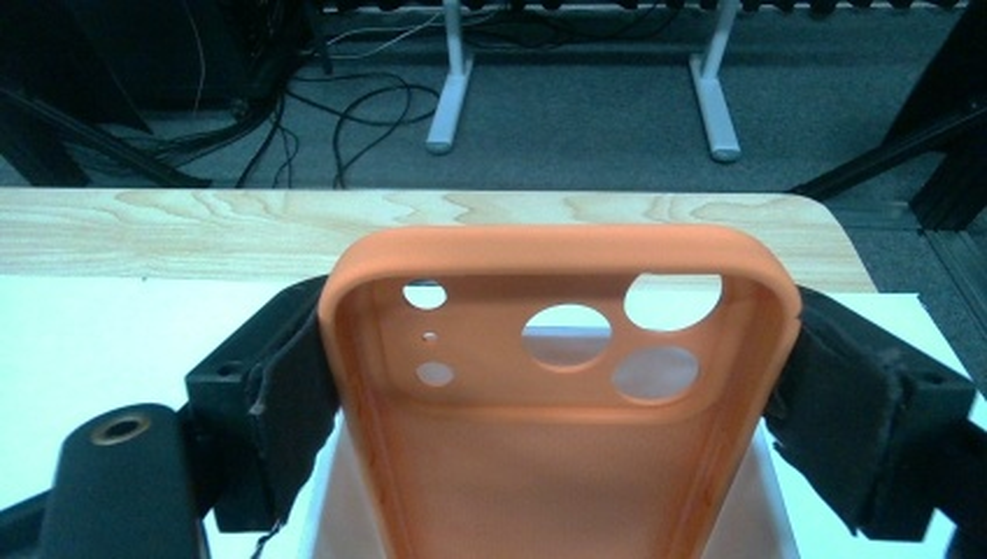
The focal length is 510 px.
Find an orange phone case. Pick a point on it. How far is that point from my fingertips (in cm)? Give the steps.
Where the fingertips would meet: pixel (532, 307), depth ≈ 11.2 cm
Orange phone case: pixel (538, 453), depth ≈ 9.7 cm
Ahead = object depth - fingertip depth = 9.7 - 11.2 = -1.5 cm
Right of the fingertips ≈ 0.0 cm
Down from the fingertips ≈ 2.7 cm
Total distance = √(ahead² + right² + down²) = √((-1.5)² + 0.0² + 2.7²) = 3.1 cm
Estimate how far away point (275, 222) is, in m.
0.329
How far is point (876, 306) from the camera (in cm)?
24.3
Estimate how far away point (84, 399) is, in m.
0.231
